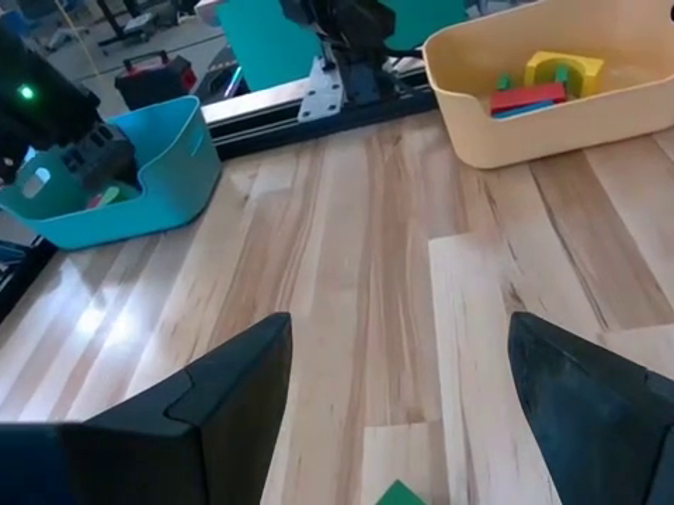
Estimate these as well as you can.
- closer to the fingers: the yellow bin at 624,32 or the red block at 518,97
- the red block
